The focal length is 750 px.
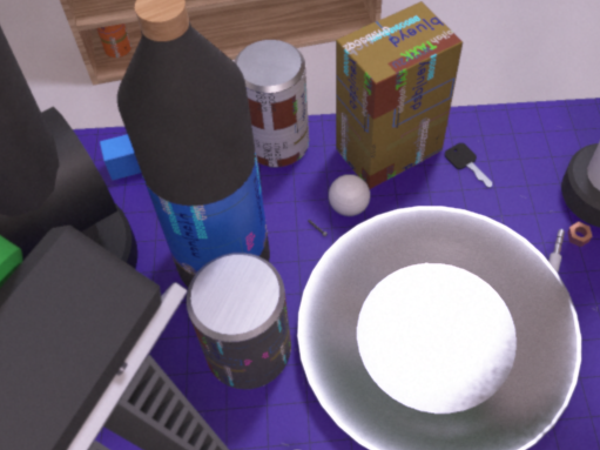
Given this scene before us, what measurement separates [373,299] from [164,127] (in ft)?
0.914

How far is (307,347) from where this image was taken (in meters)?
0.645

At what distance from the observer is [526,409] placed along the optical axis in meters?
0.615

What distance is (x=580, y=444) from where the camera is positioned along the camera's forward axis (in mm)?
612

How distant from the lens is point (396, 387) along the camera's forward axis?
25.24 inches

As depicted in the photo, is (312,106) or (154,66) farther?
(312,106)

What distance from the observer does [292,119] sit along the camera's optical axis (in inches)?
27.95

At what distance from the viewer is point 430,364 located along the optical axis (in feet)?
2.132

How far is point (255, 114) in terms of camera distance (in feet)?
2.297

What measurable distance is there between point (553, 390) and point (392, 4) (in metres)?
1.530

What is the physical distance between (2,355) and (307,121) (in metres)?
0.530

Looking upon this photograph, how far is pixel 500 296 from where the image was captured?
0.680 metres

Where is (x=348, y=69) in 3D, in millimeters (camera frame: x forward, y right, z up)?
(654, 42, 136)

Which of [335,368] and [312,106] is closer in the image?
[335,368]

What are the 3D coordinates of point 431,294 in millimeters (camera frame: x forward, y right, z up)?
(684, 120, -63)

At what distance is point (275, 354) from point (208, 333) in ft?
0.236

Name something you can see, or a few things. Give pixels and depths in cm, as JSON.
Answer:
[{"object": "plug", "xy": [555, 253], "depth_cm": 69.6}, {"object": "can", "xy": [241, 320], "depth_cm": 56.4}, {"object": "plate", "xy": [439, 338], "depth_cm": 66.2}]
